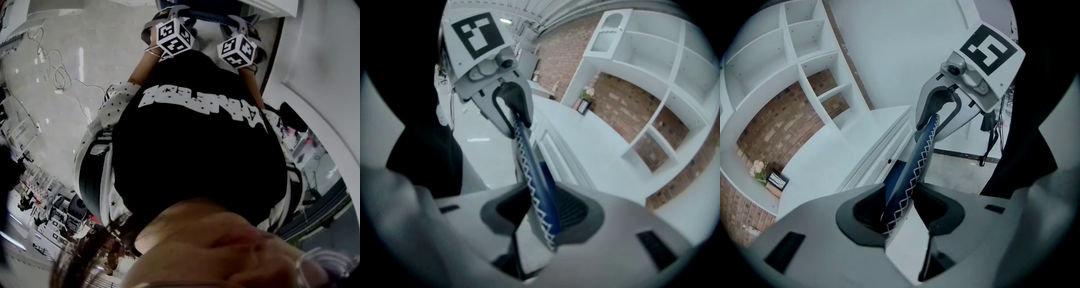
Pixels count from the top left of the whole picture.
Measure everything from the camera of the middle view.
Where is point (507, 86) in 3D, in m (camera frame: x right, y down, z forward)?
(-0.070, -0.107, 0.139)

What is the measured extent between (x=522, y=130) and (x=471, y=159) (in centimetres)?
105.4

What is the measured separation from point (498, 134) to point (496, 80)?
4.179 ft

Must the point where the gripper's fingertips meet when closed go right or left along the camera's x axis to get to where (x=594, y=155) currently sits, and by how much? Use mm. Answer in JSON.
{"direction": "right", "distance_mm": 209}

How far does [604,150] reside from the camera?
37.5 centimetres

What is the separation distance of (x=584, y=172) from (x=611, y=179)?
123 millimetres

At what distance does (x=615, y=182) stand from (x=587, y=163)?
13.7cm

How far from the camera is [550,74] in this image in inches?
57.82

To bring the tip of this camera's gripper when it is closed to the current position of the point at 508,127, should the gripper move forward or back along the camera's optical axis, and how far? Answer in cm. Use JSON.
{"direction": "forward", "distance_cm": 2.6}

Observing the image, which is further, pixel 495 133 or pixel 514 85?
pixel 495 133

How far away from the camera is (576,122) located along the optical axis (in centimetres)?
53.5

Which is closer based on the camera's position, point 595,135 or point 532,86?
point 595,135

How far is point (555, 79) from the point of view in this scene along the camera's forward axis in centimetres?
134.5

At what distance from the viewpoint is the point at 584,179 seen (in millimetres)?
226

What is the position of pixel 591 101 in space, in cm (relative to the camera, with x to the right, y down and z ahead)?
(50.7, -42.8, 76.8)

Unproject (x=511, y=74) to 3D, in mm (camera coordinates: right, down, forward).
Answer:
(-54, -114, 114)

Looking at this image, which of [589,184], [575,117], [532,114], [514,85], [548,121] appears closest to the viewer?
[514,85]

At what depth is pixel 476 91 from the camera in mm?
86

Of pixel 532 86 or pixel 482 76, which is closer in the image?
pixel 482 76

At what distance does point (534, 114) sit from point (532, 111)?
1.352ft

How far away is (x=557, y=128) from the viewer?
0.36 meters

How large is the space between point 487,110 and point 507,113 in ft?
6.14

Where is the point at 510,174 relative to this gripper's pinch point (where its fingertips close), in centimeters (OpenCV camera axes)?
(-35.9, 31.7, 77.3)

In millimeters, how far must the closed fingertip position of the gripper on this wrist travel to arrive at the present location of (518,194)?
39

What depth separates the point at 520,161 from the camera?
0.361 feet

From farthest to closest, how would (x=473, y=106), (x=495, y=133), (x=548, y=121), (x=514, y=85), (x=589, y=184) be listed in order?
1. (x=473, y=106)
2. (x=495, y=133)
3. (x=548, y=121)
4. (x=589, y=184)
5. (x=514, y=85)

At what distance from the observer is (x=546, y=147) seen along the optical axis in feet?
1.36
